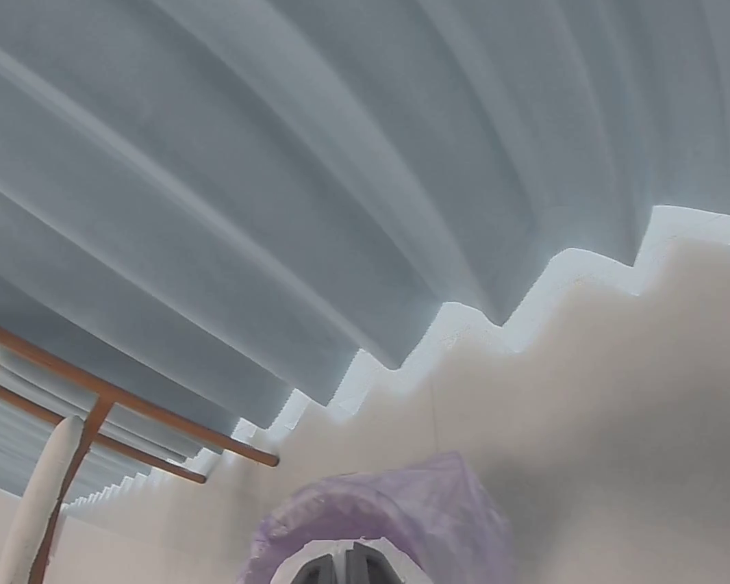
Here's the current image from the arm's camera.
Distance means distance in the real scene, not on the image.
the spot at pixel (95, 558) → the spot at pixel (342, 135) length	1989mm.
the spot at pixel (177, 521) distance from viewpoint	828mm.
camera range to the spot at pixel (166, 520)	874mm.
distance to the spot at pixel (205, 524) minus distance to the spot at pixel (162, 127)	369mm.
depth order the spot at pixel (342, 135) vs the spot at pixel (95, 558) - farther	The spot at pixel (95, 558).
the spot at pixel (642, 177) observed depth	405mm.
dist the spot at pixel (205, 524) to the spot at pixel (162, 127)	889mm.
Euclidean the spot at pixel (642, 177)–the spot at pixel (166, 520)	1416mm.
